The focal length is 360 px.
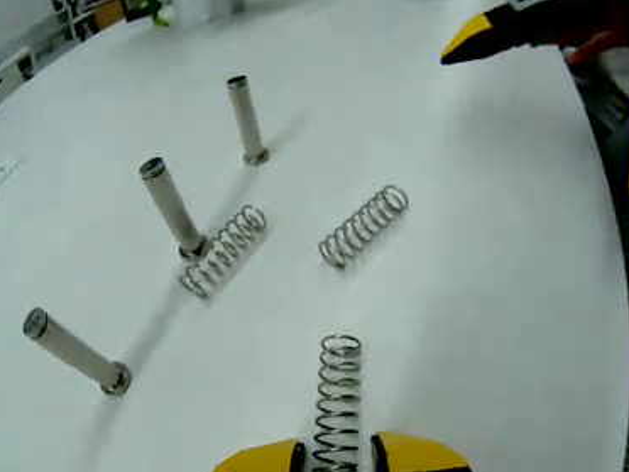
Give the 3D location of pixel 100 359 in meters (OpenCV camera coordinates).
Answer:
(-0.092, 0.050, 0.128)

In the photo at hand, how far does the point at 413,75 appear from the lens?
30.4cm

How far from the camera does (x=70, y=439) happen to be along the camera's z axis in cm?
12.1

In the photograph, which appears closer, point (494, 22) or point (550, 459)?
point (550, 459)

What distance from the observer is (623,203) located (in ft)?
0.609

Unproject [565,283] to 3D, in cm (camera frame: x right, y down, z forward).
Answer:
(12.5, 2.1, 14.7)

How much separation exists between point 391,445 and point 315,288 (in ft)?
0.265

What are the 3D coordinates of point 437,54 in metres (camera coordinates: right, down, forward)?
(0.128, -0.199, 0.339)

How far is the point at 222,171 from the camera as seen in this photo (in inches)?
9.02

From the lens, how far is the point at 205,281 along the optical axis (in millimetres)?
172

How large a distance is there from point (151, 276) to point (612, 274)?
0.252 meters

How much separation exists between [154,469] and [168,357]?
0.051m

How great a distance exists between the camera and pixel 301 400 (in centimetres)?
12.9

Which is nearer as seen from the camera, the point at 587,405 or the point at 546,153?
the point at 587,405

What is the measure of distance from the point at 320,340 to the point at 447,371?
54mm

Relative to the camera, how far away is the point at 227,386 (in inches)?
5.33

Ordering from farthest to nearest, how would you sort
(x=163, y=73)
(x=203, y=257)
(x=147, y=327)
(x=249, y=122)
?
(x=163, y=73) → (x=249, y=122) → (x=203, y=257) → (x=147, y=327)

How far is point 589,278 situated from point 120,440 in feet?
0.787

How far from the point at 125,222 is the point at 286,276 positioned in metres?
0.120

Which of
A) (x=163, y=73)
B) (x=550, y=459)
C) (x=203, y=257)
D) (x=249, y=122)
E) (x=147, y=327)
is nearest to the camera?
(x=550, y=459)

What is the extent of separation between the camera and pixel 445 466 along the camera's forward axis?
0.077m

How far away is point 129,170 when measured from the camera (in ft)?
0.824
